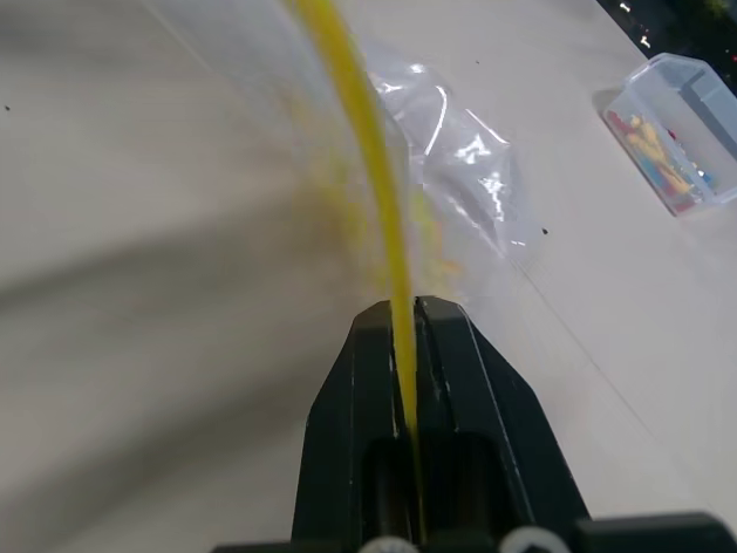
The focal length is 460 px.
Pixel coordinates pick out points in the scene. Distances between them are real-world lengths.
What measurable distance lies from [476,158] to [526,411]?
162 mm

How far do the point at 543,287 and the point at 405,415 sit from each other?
0.153 m

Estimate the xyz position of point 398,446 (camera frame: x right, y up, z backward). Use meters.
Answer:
(0.004, -0.023, -0.061)

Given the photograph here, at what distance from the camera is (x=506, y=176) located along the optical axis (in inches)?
8.53

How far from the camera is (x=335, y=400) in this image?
0.066m

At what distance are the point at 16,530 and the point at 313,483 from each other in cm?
6.1

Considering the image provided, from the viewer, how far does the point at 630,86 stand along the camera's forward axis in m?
0.325

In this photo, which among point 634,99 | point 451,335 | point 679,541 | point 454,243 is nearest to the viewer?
point 679,541

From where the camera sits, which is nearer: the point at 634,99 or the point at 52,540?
the point at 52,540

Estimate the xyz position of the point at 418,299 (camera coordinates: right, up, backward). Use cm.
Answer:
(0.9, -0.4, -8.3)

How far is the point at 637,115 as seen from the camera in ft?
1.088

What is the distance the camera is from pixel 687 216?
1.135ft

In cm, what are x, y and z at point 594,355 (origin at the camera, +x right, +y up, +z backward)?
(9.7, -3.4, -20.1)

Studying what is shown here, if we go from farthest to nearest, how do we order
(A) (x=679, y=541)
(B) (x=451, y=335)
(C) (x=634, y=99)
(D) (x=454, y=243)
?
1. (C) (x=634, y=99)
2. (D) (x=454, y=243)
3. (B) (x=451, y=335)
4. (A) (x=679, y=541)

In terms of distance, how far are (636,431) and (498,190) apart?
0.382ft

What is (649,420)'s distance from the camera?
202mm

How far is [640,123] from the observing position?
333 mm

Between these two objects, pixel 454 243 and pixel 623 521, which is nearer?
pixel 623 521

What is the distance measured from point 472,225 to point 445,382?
131mm

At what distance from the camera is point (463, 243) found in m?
0.180

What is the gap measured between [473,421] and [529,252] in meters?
0.156

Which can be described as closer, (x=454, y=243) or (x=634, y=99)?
(x=454, y=243)

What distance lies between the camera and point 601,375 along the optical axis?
19.8 cm
